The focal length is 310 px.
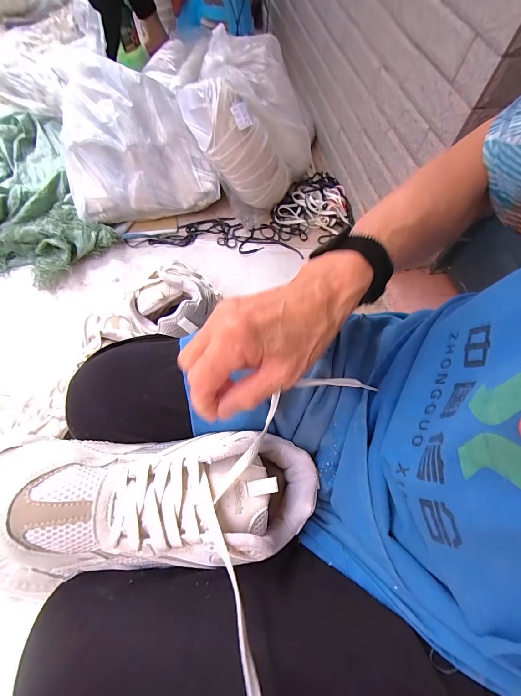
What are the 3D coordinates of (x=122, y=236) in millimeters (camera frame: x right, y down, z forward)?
(-410, -333, 933)

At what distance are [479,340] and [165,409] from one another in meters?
0.240

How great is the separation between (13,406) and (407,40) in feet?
3.318

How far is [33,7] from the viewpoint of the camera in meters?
1.690

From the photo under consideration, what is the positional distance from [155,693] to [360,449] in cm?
20.0

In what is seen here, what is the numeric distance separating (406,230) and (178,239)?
2.706 ft

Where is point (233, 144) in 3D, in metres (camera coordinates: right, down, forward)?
(-0.070, -0.530, 0.819)

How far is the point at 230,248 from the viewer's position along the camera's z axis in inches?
36.42

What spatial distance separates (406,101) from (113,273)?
805 millimetres

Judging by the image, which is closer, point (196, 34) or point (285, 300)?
point (285, 300)

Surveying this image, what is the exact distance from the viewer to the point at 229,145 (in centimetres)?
81.9

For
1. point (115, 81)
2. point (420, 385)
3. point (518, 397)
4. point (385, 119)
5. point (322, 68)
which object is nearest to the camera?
point (518, 397)

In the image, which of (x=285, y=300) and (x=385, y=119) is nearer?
(x=285, y=300)

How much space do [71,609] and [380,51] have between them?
104.2 cm

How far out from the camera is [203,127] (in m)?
0.827

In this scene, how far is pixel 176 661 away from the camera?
190 millimetres

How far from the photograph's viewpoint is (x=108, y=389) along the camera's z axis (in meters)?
0.261

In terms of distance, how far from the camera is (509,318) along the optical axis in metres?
0.198

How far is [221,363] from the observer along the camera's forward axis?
19.2 cm

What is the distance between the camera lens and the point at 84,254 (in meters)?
0.874

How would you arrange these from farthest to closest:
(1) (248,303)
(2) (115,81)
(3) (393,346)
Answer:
1. (2) (115,81)
2. (3) (393,346)
3. (1) (248,303)

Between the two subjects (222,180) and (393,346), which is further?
(222,180)

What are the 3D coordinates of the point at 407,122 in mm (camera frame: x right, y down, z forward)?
(306, -468, 653)
